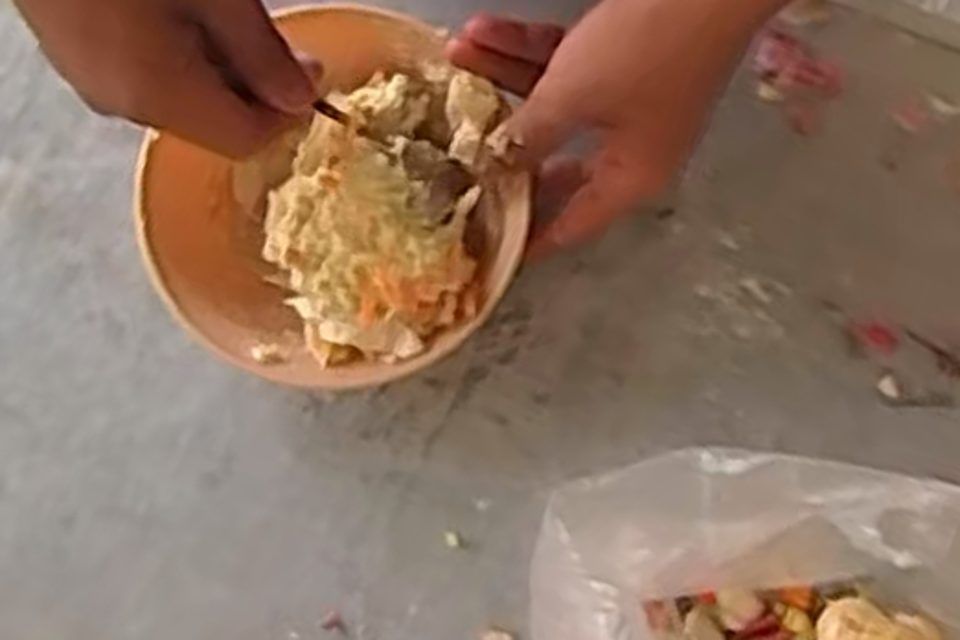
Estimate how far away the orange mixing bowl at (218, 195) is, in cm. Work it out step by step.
Edge pixels: (133, 197), (531, 197)
Real size ≈ 15.5 cm
Apparent size = 531 − 133 = 398 px
Focal length ≈ 1300 px
Distance = focal length × real size / apparent size = 1300 × 15.5 / 398 = 50.6 cm
